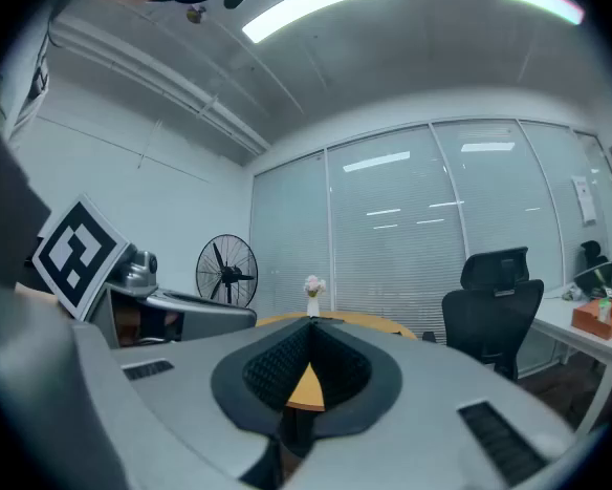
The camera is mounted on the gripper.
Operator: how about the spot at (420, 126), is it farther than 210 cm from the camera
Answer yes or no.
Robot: no
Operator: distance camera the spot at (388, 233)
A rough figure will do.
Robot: 121 cm
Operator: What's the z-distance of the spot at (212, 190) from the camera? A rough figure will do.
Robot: 185 cm
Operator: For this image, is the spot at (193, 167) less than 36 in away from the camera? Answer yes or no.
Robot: no
